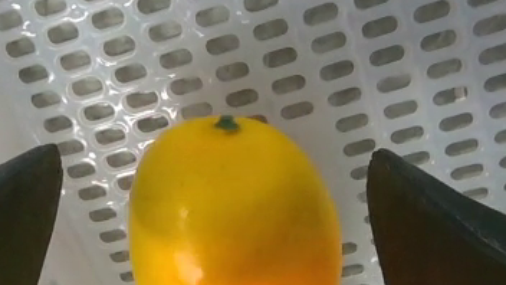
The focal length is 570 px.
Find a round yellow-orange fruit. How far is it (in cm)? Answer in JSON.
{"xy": [233, 213], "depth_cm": 14.3}
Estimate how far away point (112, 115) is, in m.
0.190
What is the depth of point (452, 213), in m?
0.097
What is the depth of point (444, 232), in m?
0.093
